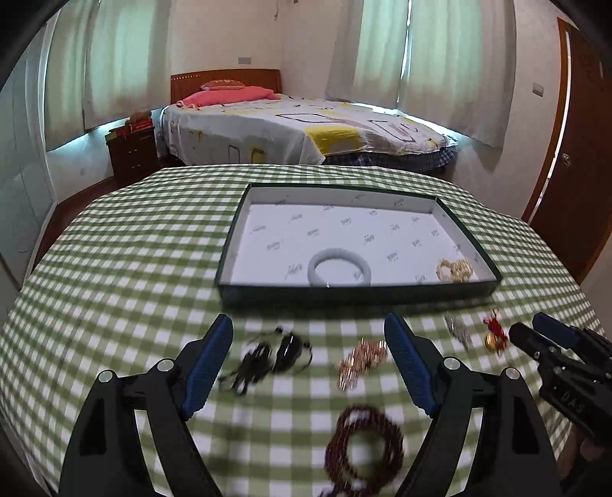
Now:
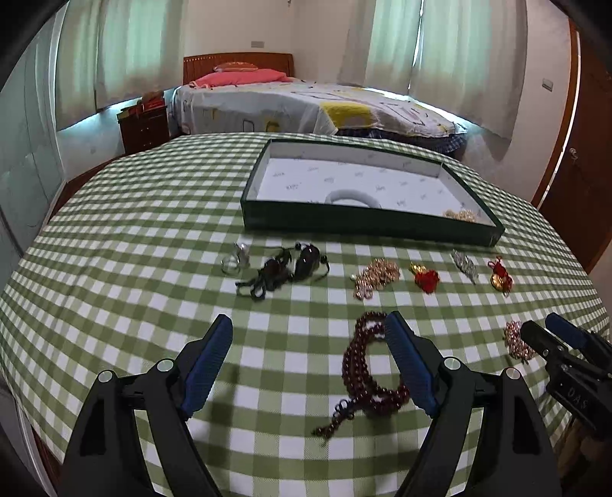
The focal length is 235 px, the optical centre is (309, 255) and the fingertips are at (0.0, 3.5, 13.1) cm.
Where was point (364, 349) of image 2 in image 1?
[347, 440]
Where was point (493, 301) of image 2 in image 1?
[485, 366]
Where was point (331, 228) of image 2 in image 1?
[316, 299]
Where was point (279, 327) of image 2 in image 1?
[262, 422]
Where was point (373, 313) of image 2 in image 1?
[356, 406]
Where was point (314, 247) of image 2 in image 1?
[295, 336]
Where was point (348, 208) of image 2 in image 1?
[330, 289]
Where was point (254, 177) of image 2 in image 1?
[232, 236]
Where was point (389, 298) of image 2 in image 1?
[374, 384]
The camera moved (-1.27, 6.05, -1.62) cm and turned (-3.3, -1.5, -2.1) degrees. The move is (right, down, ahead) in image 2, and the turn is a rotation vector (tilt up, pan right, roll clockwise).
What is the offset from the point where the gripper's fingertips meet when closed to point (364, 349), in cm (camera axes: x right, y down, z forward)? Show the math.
Same point in image 1: (347, 440)
Lens distortion: too large to triangulate
Depth by eye ≈ 14.7 cm
Right of the camera ≈ 3.7 cm
Down from the camera ≈ 6.3 cm
From the fingertips = (right, down, depth) - fingertips = (3.7, 6.3, 14.7) - (0.0, 3.5, 13.1) = (3.7, 2.8, 1.6) cm
Between the fingers? no
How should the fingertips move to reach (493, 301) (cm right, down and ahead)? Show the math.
Same point in image 1: (485, 366)
Lens distortion: too large to triangulate
Depth by eye ≈ 18.6 cm
Right of the camera ≈ 19.2 cm
Down from the camera ≈ 4.8 cm
From the fingertips = (right, down, depth) - fingertips = (19.2, 4.8, 18.6) - (0.0, 3.5, 13.1) = (19.2, 1.3, 5.5) cm
Between the fingers? no
